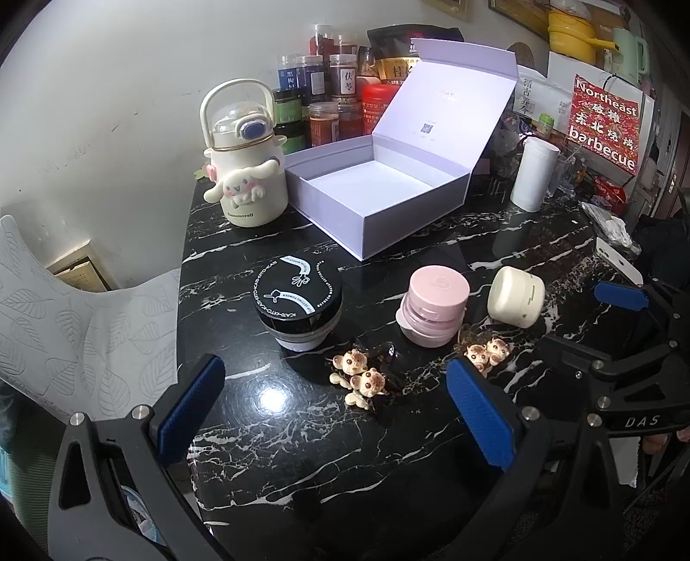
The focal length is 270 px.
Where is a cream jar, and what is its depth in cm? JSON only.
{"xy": [514, 296], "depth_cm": 20.0}
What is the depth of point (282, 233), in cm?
34.2
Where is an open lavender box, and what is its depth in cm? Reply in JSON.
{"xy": [378, 190], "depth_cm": 41.0}
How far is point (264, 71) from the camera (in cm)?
48.2
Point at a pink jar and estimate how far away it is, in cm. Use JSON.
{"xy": [436, 303], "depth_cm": 18.6}
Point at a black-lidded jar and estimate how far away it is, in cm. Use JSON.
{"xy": [298, 303], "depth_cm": 17.6}
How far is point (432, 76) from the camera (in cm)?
38.6
